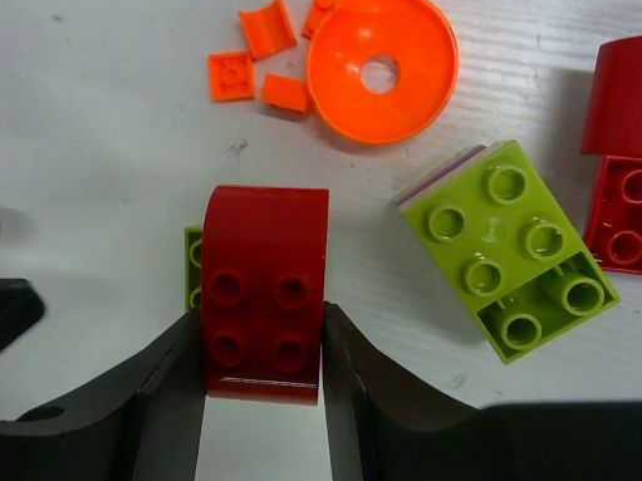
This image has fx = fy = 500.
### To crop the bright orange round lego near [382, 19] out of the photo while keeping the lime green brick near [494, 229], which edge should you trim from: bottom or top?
top

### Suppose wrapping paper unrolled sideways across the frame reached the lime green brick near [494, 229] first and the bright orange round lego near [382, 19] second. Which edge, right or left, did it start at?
right

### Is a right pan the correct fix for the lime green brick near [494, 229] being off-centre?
yes

